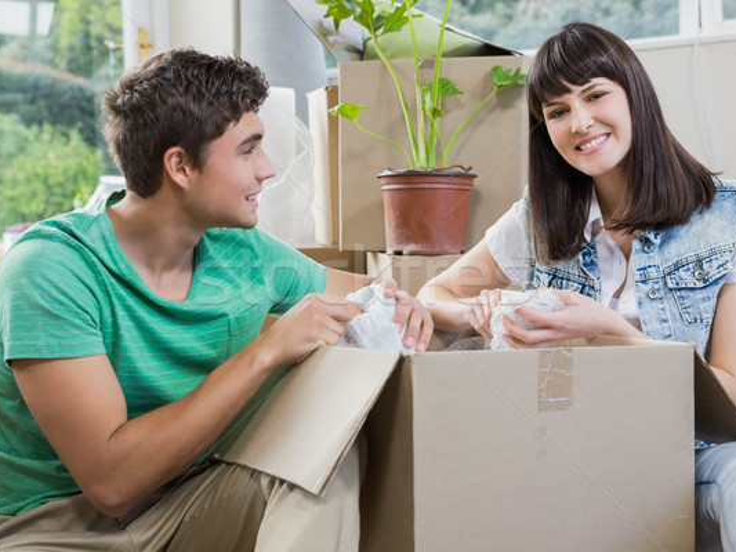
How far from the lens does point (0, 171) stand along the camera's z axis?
9.00 feet

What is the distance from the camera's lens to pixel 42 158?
9.37 ft

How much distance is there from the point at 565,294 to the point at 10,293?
2.06 ft

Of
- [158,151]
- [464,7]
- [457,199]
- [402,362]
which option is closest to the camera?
[402,362]

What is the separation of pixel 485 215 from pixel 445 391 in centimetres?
105

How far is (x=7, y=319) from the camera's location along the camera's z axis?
944 mm

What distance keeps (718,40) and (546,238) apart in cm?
121

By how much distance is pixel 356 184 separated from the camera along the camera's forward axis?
5.89 ft

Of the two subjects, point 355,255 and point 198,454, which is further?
point 355,255

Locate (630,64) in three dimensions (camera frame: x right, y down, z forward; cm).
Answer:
(37, -30, 119)

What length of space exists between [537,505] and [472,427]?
0.10 meters

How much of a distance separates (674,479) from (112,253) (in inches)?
26.9

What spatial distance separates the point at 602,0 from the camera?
2.44 meters

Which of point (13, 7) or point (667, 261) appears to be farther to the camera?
point (13, 7)

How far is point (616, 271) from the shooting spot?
48.2 inches

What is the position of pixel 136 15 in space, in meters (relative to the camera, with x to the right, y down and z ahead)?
(-0.81, -0.91, 2.99)

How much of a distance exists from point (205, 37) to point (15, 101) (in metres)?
0.67

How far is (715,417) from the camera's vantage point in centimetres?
90

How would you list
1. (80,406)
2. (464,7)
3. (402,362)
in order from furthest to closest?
1. (464,7)
2. (80,406)
3. (402,362)

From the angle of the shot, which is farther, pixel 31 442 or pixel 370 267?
pixel 370 267

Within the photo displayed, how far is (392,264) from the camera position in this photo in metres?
1.67

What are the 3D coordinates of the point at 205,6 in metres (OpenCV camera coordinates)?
(-0.57, -0.94, 2.99)

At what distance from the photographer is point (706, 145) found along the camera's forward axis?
2192 millimetres
